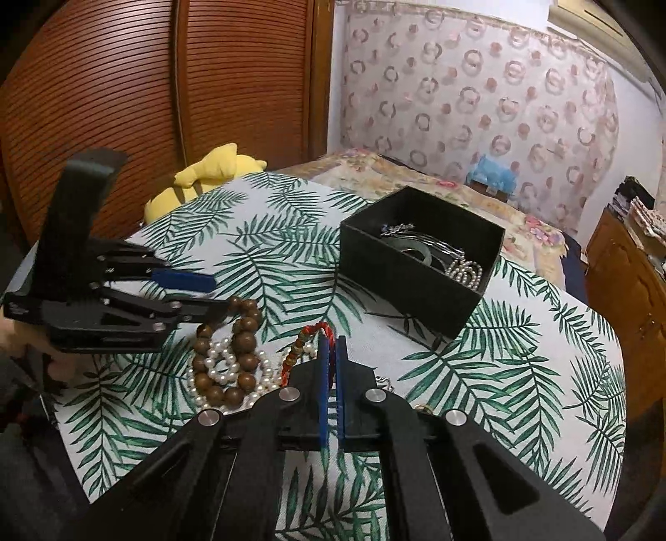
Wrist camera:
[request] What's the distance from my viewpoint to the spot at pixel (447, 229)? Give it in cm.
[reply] 26.8
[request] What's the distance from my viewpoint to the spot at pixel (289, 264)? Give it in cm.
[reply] 25.8
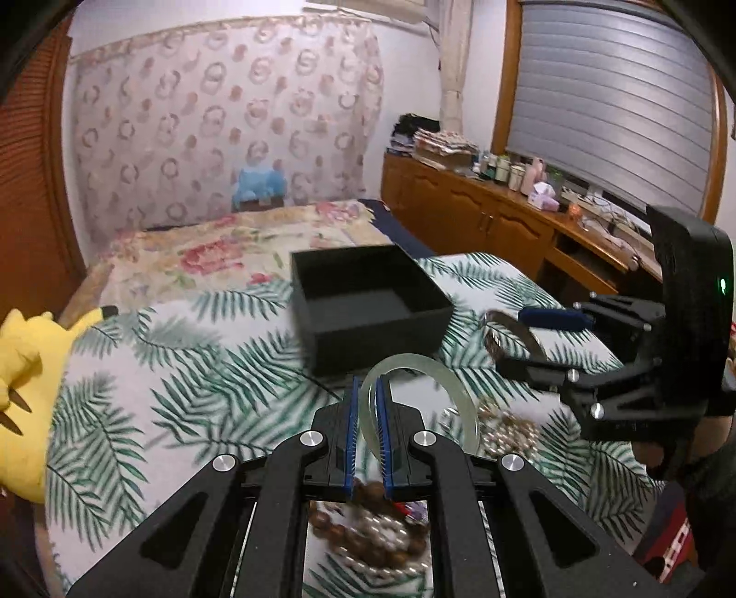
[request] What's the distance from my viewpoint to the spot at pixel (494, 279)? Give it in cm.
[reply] 41.2
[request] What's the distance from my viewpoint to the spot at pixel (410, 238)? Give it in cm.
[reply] 122.3
